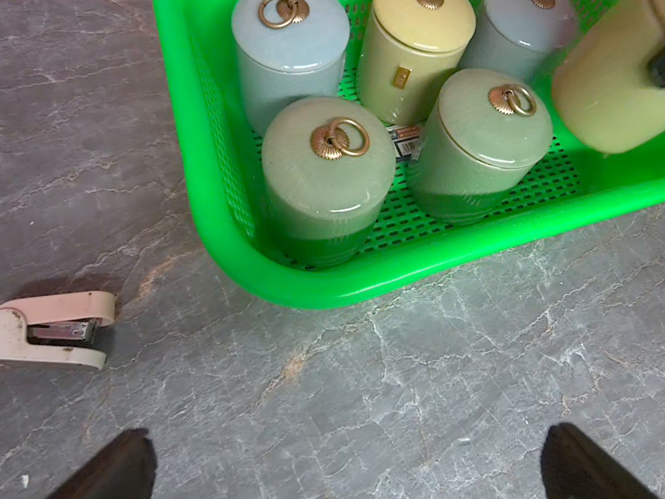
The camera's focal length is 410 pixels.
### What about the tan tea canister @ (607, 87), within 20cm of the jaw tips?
No

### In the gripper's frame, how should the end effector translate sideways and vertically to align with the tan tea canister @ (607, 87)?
Right: 16.0cm, up: 4.1cm

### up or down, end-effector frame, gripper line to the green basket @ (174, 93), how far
Up: 4.2cm

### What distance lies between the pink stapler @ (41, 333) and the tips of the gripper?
22.8cm

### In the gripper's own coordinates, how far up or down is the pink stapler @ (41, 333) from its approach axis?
Down: 7.6cm

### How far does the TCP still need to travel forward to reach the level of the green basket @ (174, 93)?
17.1cm

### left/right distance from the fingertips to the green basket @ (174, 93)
Left: 9.6cm

